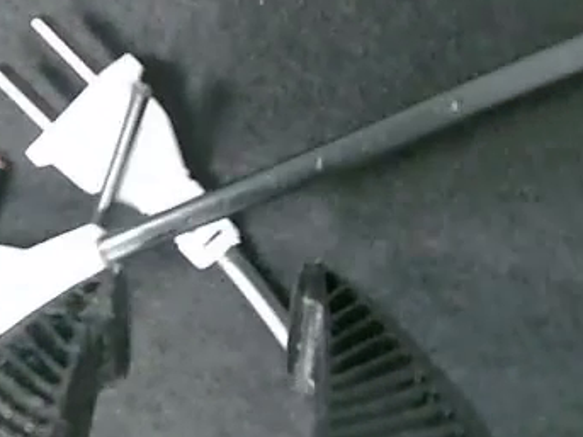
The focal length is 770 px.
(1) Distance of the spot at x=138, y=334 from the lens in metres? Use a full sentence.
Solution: The spot at x=138, y=334 appears at a camera distance of 0.152m.
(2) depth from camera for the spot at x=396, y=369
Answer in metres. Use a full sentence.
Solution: The z-distance from the camera to the spot at x=396, y=369 is 0.107m.
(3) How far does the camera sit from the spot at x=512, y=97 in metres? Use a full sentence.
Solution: From the viewpoint of this photo, the spot at x=512, y=97 is 0.130m away.
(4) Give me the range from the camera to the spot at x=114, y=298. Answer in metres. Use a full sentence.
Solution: The distance from the camera to the spot at x=114, y=298 comes out to 0.121m.
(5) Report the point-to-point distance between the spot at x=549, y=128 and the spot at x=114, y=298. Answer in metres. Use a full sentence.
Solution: From the spot at x=549, y=128 to the spot at x=114, y=298 it is 0.074m.
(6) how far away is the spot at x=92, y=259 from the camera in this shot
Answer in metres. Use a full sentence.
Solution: Along the camera's viewing axis, the spot at x=92, y=259 is 0.137m out.
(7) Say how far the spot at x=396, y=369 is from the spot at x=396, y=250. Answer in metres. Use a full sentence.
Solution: The Euclidean distance from the spot at x=396, y=369 to the spot at x=396, y=250 measures 0.035m.
